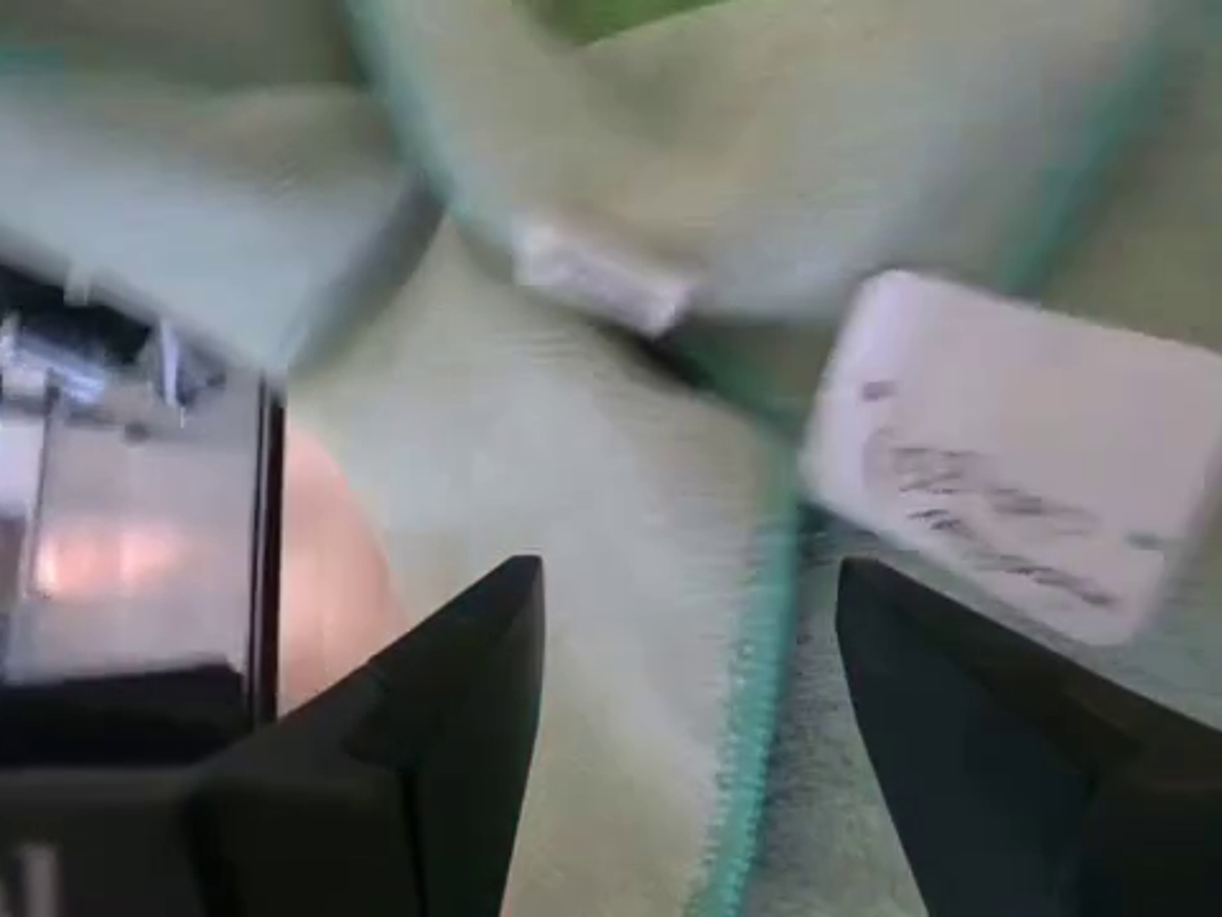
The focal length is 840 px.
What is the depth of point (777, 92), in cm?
12.7
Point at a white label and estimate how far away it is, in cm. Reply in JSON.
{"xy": [1017, 459], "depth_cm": 11.4}
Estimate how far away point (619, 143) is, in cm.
13.3
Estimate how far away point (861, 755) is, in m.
0.13
